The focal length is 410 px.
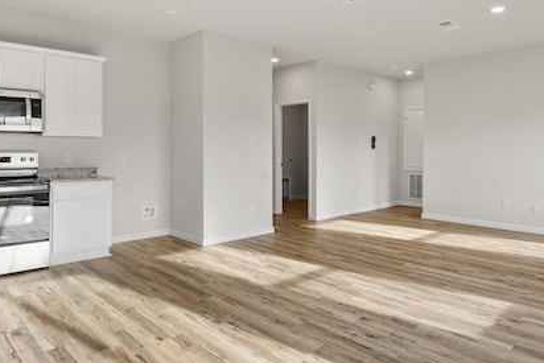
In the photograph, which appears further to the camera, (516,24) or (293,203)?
(293,203)

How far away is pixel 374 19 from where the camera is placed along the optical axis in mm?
4518

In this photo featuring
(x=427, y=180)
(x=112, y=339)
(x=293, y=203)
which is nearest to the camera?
(x=112, y=339)

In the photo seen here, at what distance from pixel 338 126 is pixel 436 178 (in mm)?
1982

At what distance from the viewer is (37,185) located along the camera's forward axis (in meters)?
4.46

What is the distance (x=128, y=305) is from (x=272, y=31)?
139 inches

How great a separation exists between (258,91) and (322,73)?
1.72 m

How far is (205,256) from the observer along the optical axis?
489 centimetres

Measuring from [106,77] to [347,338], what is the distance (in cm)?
439

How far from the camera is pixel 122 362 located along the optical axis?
8.49 ft

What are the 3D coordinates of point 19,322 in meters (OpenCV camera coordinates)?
(-1.77, 0.99, 3.25)

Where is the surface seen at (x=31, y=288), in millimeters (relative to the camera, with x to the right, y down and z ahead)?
(-2091, 925, 3988)

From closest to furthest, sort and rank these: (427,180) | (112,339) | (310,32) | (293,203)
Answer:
(112,339)
(310,32)
(427,180)
(293,203)

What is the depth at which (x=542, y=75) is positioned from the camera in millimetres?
5425

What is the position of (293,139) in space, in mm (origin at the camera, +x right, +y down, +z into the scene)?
(560, -1037, 9829)

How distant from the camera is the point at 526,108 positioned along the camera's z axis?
5.65 metres

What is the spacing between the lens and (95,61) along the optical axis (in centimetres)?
504

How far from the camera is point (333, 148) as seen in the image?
731 centimetres

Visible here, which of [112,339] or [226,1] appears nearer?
[112,339]

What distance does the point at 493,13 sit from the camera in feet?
13.6

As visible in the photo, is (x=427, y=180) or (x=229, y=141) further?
(x=427, y=180)

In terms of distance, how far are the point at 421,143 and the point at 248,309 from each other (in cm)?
627

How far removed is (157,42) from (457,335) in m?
5.18
